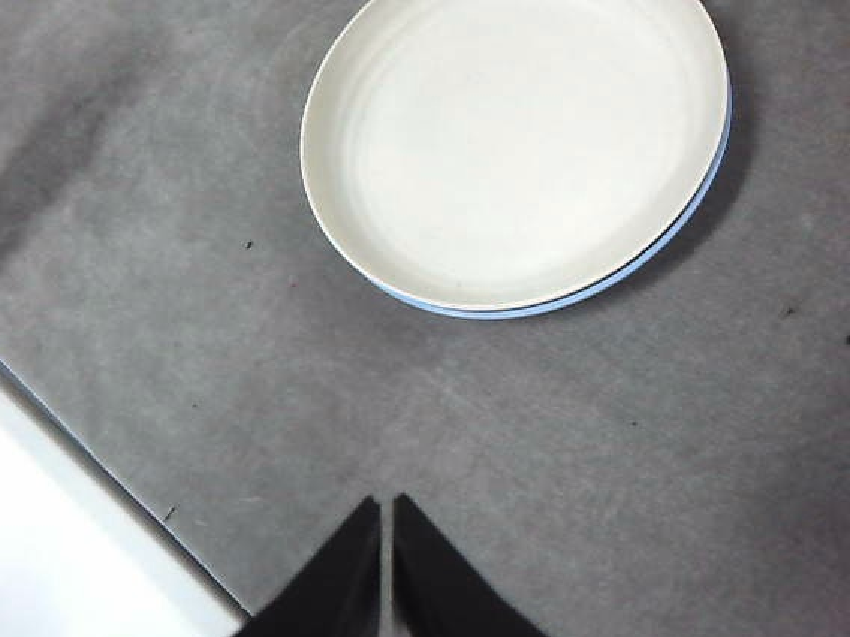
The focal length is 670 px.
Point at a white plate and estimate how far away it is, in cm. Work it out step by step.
Location: (515, 148)
Endpoints: (300, 159), (723, 159)
Span in the image = 723 - 300 = 423 px
True span: about 20.7 cm
Distance = focal length * true span / span in the image = 670 * 20.7 / 423 = 32.8 cm
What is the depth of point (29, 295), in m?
0.45
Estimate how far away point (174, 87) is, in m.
0.45
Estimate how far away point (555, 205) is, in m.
0.33
